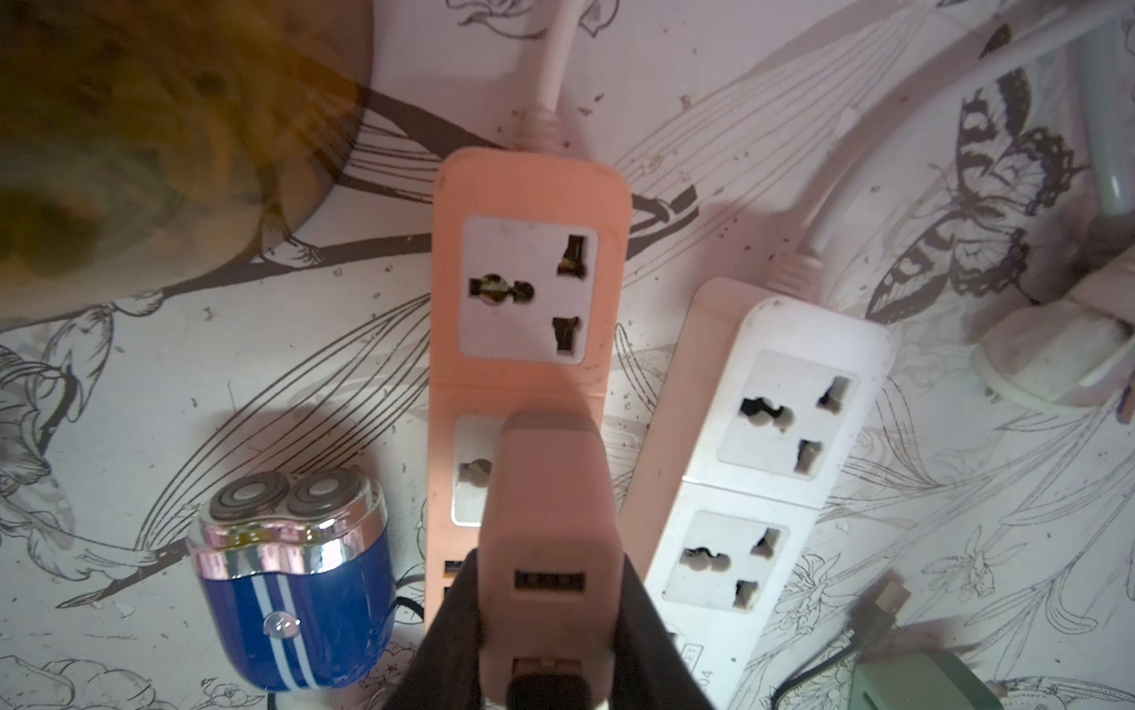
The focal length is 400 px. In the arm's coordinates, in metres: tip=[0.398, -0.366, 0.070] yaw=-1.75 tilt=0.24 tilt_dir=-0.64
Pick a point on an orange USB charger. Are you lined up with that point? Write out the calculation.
Orange USB charger: at (546, 491)
Spot straight below the gripper: (549, 573)
Gap right in the image ≈ -0.001 m
Gap up in the image ≈ 0.028 m
Image right, in the arm's axes = (cos(yaw), sin(yaw)) = (cos(-1.75), sin(-1.75)) = (-0.178, -0.984)
Image up, in the arm's axes = (-sin(yaw), cos(yaw)) = (0.984, -0.178)
Move = gap right × image right + gap up × image up = -0.001 × (-0.178, -0.984) + 0.028 × (0.984, -0.178) = (0.028, -0.004) m
New position = tip + move = (0.398, -0.366) + (0.028, -0.004) = (0.426, -0.370) m
Distance to move = √(0.028² + (-0.004)²) = 0.028 m
Lined up (within 0.02 m)? 0.028 ≥ 0.02, so no
